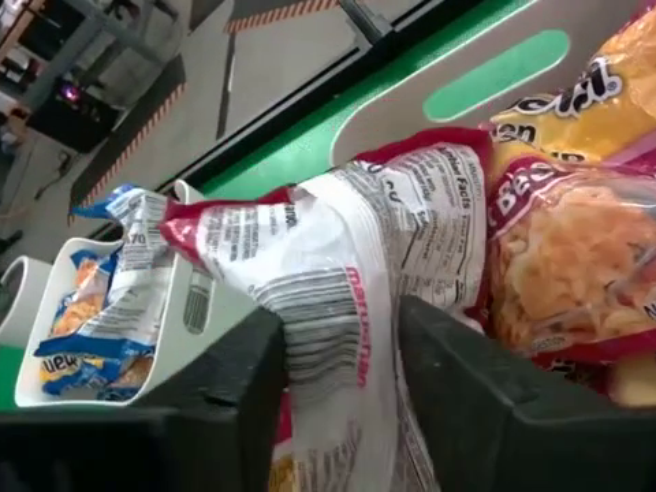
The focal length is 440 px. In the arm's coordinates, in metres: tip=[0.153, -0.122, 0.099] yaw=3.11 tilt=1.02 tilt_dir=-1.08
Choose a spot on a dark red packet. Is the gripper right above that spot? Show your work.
Dark red packet: at (641, 260)
Spot straight below the gripper: (352, 318)
Gap right in the image ≈ 0.061 m
Gap up in the image ≈ 0.008 m
Image right, in the arm's axes = (cos(yaw), sin(yaw)) = (cos(3.11), sin(3.11)) = (-1.000, 0.032)
Image up, in the arm's axes = (-sin(yaw), cos(yaw)) = (-0.032, -1.000)
Move = gap right * image right + gap up * image up = 0.061 * (-1.000, 0.032) + 0.008 * (-0.032, -1.000) = (-0.061, -0.006) m
New position = tip + move = (0.153, -0.122) + (-0.061, -0.006) = (0.092, -0.128) m
Length of the move = sqrt((-0.061)^2 + (-0.006)^2) = 0.061 m
Lined up (within 0.02 m)? 0.061 >= 0.02, so no
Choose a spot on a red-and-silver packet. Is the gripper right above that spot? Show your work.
Red-and-silver packet: at (334, 274)
Spot straight below the gripper: (352, 318)
Gap right in the image ≈ 0.006 m (as if seen from straight overhead; perspective puts the point's pixel left of the landing spot)
Gap up in the image ≈ 0.005 m
Image right, in the arm's axes = (cos(yaw), sin(yaw)) = (cos(3.11), sin(3.11)) = (-1.000, 0.032)
Image up, in the arm's axes = (-sin(yaw), cos(yaw)) = (-0.032, -1.000)
Move = gap right * image right + gap up * image up = 0.006 * (-1.000, 0.032) + 0.005 * (-0.032, -1.000) = (-0.006, -0.005) m
New position = tip + move = (0.153, -0.122) + (-0.006, -0.005) = (0.147, -0.127) m
Length of the move = sqrt((-0.006)^2 + (-0.005)^2) = 0.008 m
Lined up (within 0.02 m)? 0.008 < 0.02, so yes
